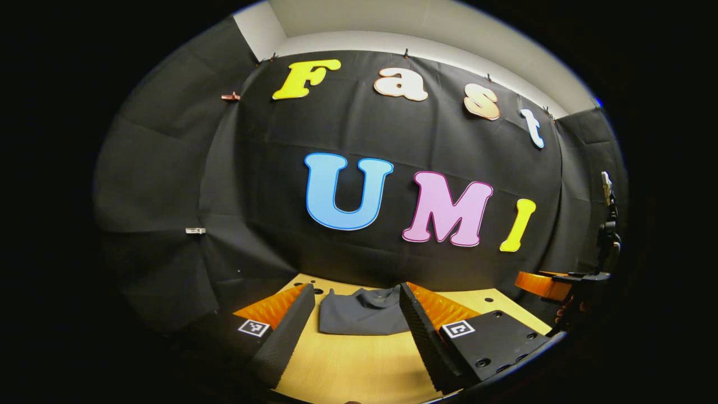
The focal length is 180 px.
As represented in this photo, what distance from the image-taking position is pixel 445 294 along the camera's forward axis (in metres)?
0.677

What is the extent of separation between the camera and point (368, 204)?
2.110 ft

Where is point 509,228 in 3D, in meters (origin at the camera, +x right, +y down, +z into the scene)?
(0.677, 0.113, 0.588)

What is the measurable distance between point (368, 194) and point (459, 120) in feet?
1.694

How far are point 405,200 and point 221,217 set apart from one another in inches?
30.72

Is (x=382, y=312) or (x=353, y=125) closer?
(x=382, y=312)

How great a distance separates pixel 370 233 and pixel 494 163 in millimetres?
619

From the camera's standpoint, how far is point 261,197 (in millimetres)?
684

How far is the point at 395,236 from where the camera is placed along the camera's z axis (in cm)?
65.8

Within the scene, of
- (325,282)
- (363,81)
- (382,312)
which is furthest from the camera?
(325,282)

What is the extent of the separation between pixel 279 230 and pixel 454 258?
2.454ft

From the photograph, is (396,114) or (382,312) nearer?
(382,312)

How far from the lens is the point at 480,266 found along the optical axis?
63.7 centimetres

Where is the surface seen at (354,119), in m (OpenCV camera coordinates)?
(-0.015, -0.378, 0.613)

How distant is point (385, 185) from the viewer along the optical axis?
0.635 meters

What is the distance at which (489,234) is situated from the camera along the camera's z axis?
0.606m

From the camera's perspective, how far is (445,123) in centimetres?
58.0

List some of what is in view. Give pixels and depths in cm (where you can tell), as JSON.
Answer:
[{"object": "black cloth wall", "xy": [168, 168]}, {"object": "garment", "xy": [362, 312], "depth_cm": 52.5}, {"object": "table", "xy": [359, 365]}]
